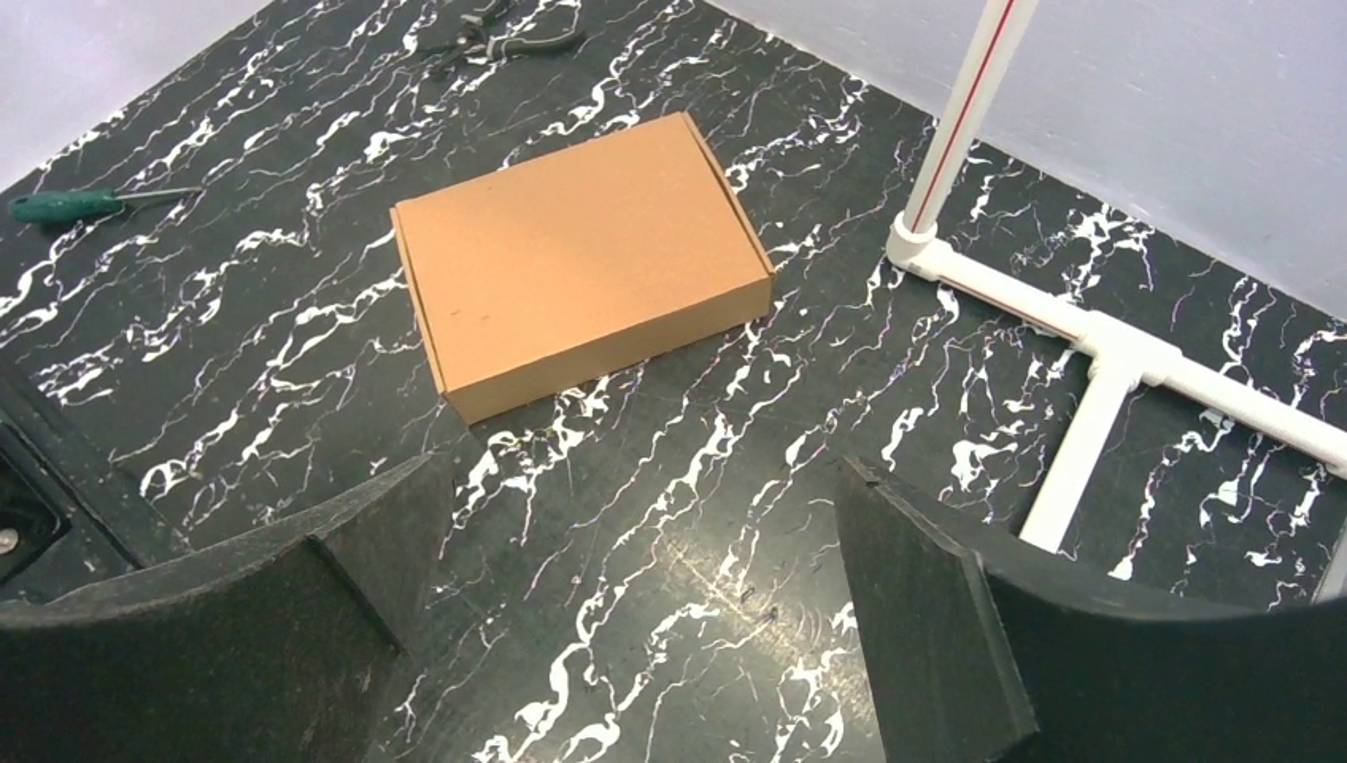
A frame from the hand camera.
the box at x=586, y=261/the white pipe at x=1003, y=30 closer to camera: the white pipe
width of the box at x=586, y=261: 263 mm
